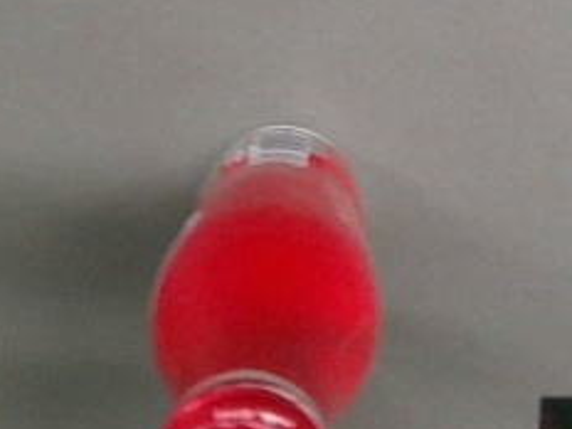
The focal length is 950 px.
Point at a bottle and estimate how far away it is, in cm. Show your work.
Pixel: (265, 297)
Edge pixels: (156, 358), (371, 358)
Size in the image = 371 - 156 = 215 px
Actual size ≈ 4.1 cm
Distance from the camera = focal length · actual size / size in the image = 950 · 4.1 / 215 = 18.1 cm
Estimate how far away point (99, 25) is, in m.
0.306
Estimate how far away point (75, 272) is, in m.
0.316
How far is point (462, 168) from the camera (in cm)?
31.5
